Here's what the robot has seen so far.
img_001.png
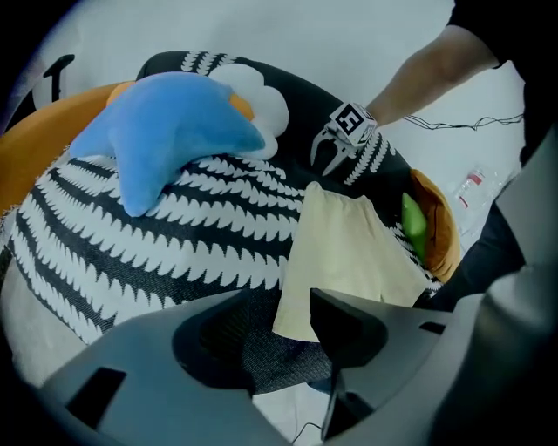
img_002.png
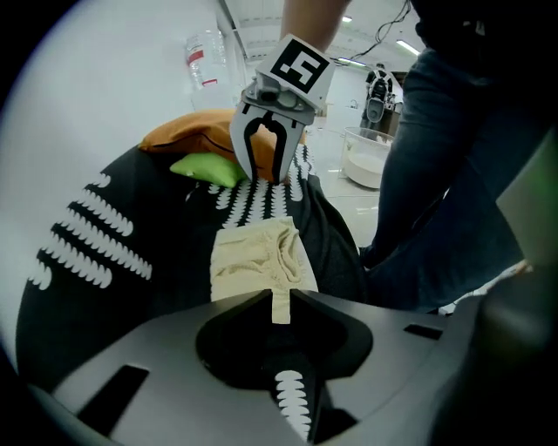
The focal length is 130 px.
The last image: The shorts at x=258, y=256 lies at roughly 264 mm from the camera.
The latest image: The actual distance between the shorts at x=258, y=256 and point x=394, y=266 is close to 318 mm.
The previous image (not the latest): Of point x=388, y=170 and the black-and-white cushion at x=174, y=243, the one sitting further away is point x=388, y=170.
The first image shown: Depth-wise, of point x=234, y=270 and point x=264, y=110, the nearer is point x=234, y=270.
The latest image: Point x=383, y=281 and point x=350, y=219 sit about 849 mm from each other.
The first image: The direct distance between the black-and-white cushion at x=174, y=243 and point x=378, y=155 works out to 690 mm.
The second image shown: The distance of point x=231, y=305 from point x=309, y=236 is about 280 mm.
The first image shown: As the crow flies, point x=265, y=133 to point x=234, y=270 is 358 mm.
